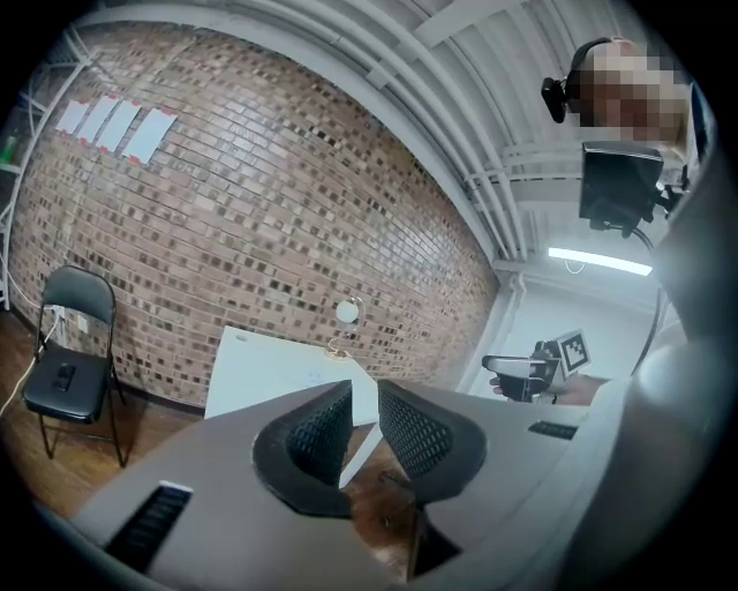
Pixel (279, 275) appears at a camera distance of 0.91 m.
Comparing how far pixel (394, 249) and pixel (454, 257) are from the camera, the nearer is pixel (394, 249).
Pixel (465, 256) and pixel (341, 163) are 1.76 m apart.
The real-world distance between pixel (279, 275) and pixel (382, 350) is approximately 1.06 m.
